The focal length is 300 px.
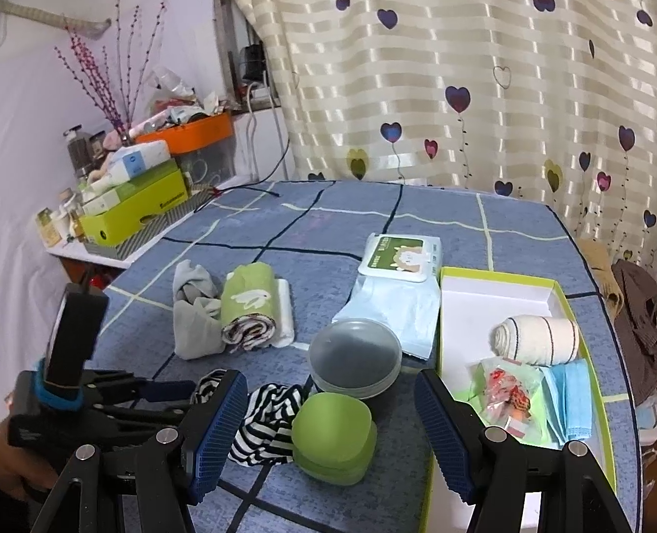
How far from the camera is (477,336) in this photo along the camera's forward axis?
27.9 centimetres

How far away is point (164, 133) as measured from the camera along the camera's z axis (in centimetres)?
66.6

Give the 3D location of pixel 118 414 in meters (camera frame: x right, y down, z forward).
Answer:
(-0.145, 0.097, 0.152)

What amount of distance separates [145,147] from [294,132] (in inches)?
14.34

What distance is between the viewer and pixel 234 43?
2.372 feet

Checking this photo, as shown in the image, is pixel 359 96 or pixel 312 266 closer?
pixel 312 266

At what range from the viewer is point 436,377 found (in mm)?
104

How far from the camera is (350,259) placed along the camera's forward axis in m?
0.414

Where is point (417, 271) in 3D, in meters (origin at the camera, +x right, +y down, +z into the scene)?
(0.080, 0.003, 0.265)

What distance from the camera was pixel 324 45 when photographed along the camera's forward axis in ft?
1.874

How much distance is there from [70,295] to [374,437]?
20.7 centimetres

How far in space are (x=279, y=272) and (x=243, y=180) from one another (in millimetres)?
577

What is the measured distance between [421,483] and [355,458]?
7.2cm

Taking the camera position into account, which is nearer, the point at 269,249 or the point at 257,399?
the point at 257,399

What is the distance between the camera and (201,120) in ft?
2.277

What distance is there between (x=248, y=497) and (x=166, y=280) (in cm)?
36.5

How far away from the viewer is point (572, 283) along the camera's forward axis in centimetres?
31.7

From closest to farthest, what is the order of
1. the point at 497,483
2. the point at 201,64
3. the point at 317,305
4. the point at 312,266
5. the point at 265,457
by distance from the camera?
the point at 497,483 < the point at 265,457 < the point at 317,305 < the point at 312,266 < the point at 201,64

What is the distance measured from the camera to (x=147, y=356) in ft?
0.998

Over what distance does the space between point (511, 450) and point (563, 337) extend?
0.216 meters

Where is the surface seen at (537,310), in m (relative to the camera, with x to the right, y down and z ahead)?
(0.249, 0.047, 0.297)

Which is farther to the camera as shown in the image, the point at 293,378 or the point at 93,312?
the point at 293,378

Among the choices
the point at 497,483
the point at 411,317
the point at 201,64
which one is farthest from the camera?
the point at 201,64
